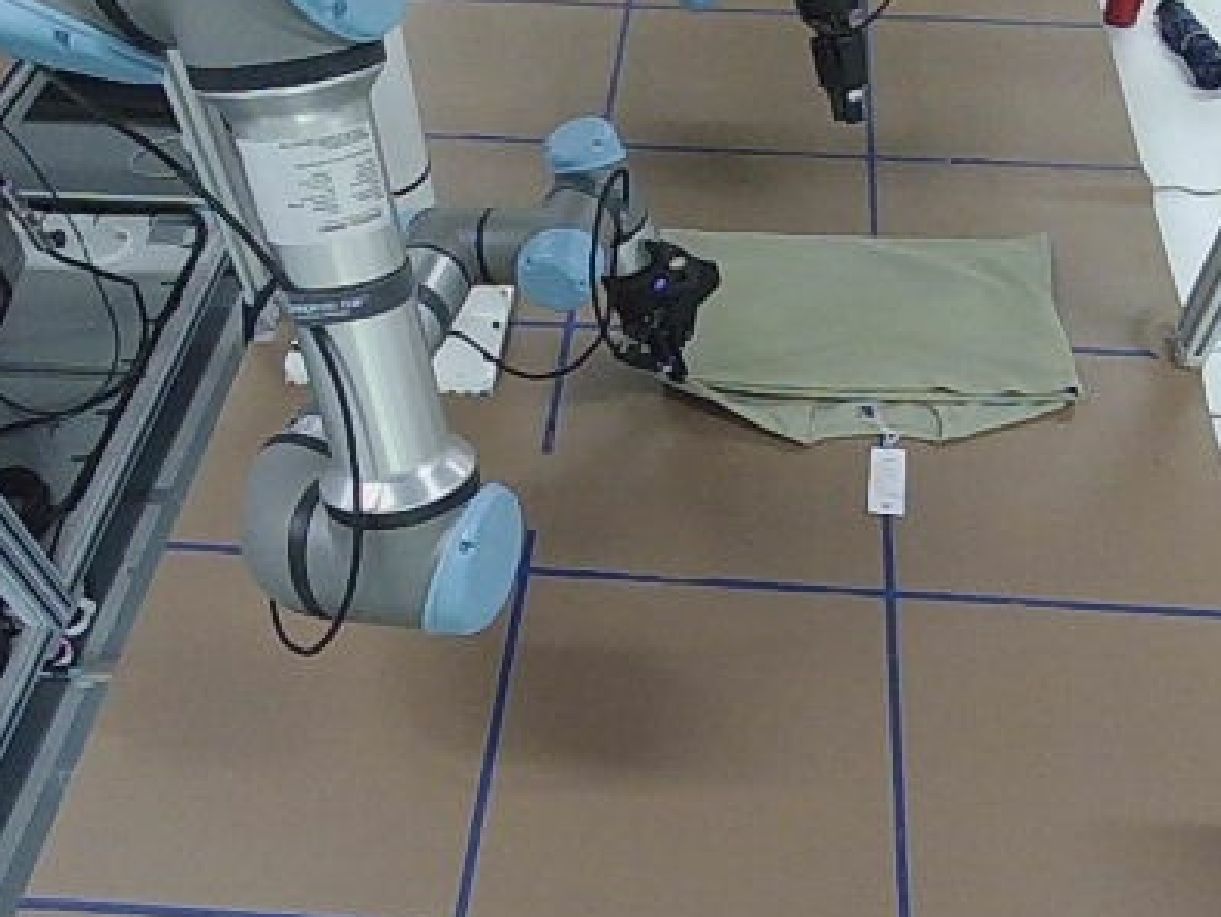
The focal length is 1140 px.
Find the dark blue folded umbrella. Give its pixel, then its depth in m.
(1182, 29), 2.032 m
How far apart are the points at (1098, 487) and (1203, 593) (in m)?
0.171
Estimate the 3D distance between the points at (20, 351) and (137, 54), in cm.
213.2
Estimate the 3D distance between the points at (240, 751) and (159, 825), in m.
0.098
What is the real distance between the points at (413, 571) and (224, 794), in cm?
41.2
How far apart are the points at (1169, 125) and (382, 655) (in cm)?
160.1
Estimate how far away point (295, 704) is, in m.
1.154
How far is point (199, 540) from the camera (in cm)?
126.9
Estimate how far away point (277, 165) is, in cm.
68.1
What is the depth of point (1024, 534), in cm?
128.7
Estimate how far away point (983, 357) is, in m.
1.443
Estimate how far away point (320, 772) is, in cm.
111.2
